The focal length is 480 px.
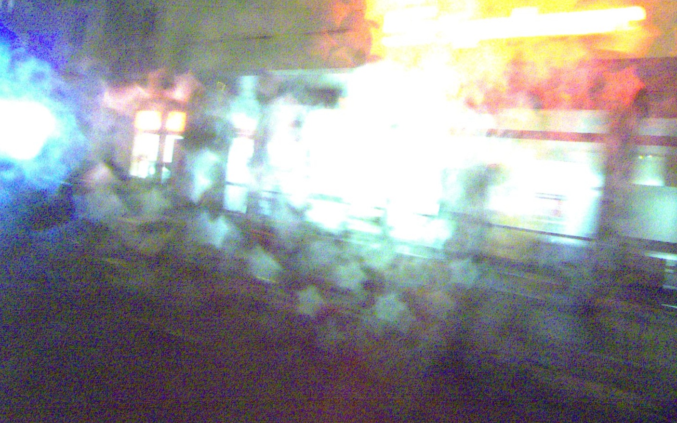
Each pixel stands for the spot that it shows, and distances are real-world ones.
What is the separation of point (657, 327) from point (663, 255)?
1.45 m

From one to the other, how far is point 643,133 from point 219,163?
11908mm

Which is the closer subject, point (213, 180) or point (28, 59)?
point (213, 180)

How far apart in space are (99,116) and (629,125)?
17.7 metres

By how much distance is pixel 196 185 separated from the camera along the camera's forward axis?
16.0 metres

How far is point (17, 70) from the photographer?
23204 millimetres

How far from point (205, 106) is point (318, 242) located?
12016 mm

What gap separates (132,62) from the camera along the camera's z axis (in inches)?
725

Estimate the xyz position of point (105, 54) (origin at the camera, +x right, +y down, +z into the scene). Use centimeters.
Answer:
(-857, -562, 1834)

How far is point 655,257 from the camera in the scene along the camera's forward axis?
6842mm

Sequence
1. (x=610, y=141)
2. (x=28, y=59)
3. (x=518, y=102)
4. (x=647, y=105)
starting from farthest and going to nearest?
(x=28, y=59) → (x=518, y=102) → (x=647, y=105) → (x=610, y=141)

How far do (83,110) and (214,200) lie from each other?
740 centimetres

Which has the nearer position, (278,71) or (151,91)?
(278,71)

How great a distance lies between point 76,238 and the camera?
5316mm

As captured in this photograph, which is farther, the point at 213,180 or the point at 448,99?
the point at 213,180

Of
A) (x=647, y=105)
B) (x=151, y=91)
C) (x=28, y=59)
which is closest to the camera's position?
(x=647, y=105)

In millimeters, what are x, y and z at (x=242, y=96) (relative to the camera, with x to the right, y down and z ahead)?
(-2523, -2963, 12846)

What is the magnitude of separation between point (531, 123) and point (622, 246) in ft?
8.38

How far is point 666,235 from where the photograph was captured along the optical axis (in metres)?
6.79

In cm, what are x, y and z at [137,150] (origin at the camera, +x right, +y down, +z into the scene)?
(-734, -219, 1820)

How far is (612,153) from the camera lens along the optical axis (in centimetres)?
571

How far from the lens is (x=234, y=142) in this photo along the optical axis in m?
15.2

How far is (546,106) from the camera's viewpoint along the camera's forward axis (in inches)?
308
